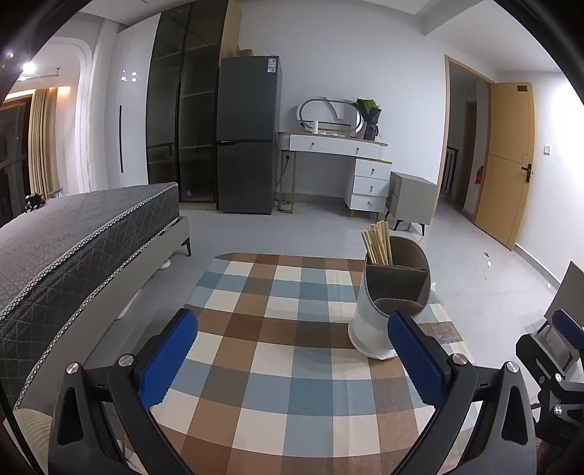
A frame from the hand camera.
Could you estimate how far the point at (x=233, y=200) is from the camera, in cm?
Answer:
I'd say 186.7 cm.
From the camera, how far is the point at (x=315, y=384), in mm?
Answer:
The depth is 287 mm.
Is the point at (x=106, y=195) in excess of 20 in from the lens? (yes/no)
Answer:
yes
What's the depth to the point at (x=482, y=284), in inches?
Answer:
It's 43.4 in away.
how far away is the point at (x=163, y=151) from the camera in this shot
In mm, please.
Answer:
Roughly 1747 mm.
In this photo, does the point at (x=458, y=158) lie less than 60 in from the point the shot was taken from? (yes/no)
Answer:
no
